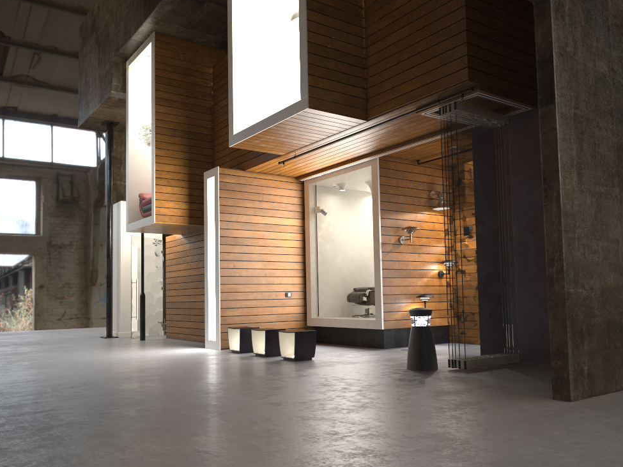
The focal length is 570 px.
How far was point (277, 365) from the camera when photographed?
22.8ft

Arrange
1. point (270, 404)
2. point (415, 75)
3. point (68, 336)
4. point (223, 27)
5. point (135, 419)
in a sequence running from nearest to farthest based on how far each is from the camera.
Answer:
1. point (135, 419)
2. point (270, 404)
3. point (415, 75)
4. point (223, 27)
5. point (68, 336)

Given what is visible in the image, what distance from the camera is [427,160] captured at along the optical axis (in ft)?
30.3

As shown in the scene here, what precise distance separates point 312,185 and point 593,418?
290 inches

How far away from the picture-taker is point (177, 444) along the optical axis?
10.6 feet

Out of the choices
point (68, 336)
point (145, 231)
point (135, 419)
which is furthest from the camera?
point (68, 336)

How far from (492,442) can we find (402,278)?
594 cm

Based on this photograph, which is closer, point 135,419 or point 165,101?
point 135,419

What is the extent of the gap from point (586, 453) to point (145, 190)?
10125mm

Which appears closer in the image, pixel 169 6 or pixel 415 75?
pixel 415 75

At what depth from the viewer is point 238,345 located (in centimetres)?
894

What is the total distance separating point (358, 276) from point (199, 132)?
4.09 m

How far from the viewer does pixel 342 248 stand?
10.8 m

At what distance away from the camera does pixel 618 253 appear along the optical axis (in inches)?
192

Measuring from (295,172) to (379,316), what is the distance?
9.99ft

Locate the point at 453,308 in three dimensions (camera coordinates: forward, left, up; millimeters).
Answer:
(6269, -1584, -839)

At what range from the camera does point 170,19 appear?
1009 centimetres

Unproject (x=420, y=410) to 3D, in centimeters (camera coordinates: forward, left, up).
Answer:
(406, -79, -129)

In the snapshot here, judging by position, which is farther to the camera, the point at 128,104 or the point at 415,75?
the point at 128,104

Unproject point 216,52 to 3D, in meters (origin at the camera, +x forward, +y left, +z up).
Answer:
(11.21, 1.85, 3.53)

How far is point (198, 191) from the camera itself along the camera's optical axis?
35.0 ft

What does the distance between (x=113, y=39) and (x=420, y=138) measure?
7.14m

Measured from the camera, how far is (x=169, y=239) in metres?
12.6
